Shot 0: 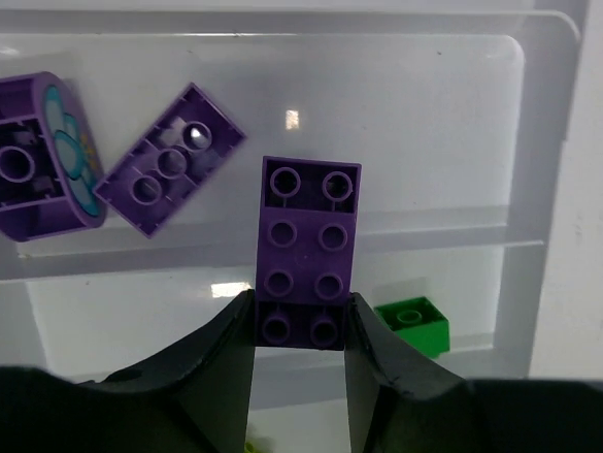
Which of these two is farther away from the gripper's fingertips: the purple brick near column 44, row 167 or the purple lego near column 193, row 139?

the purple brick

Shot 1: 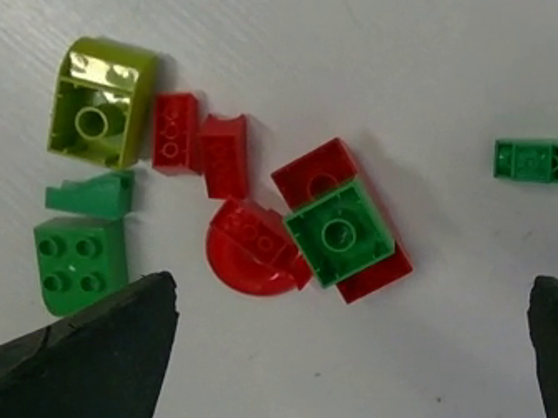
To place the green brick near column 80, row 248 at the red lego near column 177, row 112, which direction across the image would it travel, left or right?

right

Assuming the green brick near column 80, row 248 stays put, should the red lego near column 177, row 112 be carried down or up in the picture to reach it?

down

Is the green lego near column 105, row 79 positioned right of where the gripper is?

no

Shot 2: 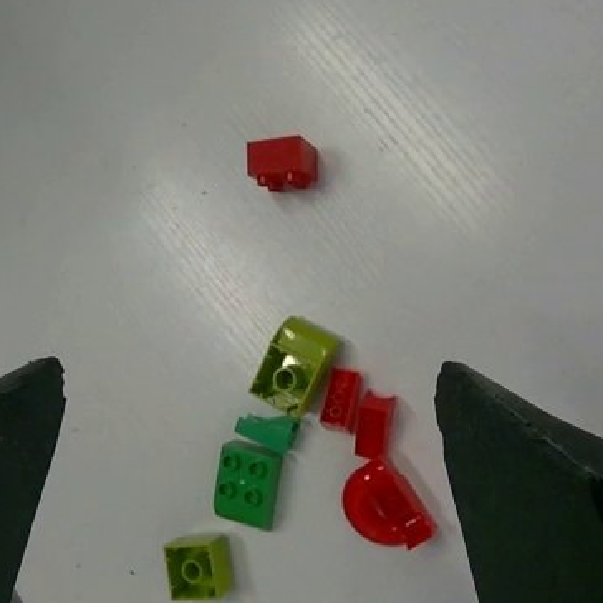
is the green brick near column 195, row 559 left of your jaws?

yes

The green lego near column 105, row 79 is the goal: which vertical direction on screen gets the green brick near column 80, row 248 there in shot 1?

up

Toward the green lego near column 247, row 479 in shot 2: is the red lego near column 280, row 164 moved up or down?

down

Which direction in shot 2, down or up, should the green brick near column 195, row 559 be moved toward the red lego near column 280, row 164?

up

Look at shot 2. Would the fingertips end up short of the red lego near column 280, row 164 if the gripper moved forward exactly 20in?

no

